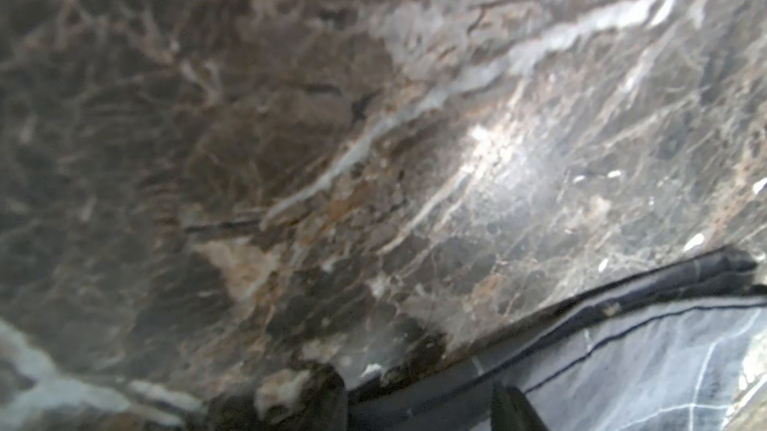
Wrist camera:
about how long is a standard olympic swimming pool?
50 metres
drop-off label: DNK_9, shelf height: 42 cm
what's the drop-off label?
DNK_9
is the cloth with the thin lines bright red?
no, it's grey
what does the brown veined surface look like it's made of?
it looks like polished marble or a similar stone.
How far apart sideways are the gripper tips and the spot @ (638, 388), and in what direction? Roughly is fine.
Close to 81 millimeters to the right.
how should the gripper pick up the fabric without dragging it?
pinch a raised fold gently and lift it straight up before moving it.
